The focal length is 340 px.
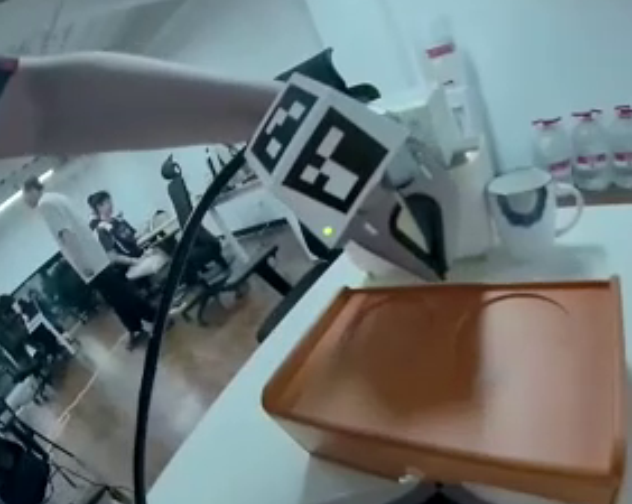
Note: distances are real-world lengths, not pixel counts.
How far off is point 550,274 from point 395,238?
0.191 meters

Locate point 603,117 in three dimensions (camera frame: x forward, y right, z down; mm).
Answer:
(1700, 1794, -1031)

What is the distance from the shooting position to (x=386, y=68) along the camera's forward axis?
2.475 meters

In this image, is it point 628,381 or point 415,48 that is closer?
point 628,381

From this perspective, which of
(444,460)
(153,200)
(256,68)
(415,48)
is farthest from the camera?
(153,200)

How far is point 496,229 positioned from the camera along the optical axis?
1.238 feet

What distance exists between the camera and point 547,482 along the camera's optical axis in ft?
0.369

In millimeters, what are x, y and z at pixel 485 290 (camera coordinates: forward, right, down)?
(241, 130, 27)

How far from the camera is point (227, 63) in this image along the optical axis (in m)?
3.399

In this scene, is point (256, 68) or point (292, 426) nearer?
point (292, 426)

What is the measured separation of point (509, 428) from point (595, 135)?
8.253 feet

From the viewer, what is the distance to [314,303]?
541 mm

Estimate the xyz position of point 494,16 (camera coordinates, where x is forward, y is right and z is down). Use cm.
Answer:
(194.0, 103.9, -167.5)

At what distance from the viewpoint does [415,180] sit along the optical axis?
0.865 feet

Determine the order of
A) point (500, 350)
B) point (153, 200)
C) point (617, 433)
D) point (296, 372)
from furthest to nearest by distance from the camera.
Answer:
point (153, 200), point (296, 372), point (500, 350), point (617, 433)

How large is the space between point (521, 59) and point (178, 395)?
324.6cm

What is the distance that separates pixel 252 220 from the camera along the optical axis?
4.259 meters

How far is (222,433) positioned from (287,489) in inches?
5.67

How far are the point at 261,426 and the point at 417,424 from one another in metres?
0.239

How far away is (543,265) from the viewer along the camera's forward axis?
334 mm

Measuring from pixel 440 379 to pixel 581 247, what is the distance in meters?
0.286

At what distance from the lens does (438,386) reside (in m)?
0.193
